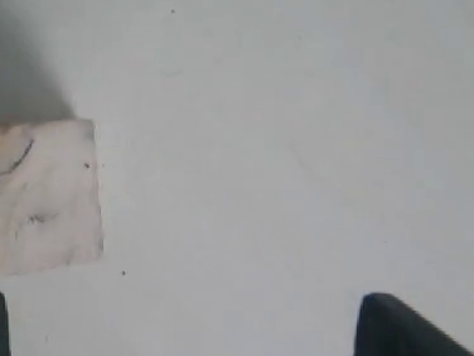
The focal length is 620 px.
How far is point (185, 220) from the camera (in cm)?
21.9
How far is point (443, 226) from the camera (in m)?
0.249
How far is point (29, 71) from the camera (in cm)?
20.1
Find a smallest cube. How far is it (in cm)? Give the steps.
Location: (23, 198)
Edge pixels: (18, 123), (32, 272)
Apparent size = √((32 − 18)² + (272 − 123)²) = 150 px
Actual size ≈ 4.1 cm
Distance from the camera = focal length × actual size ÷ apparent size = 620 × 4.1 ÷ 150 = 16.9 cm
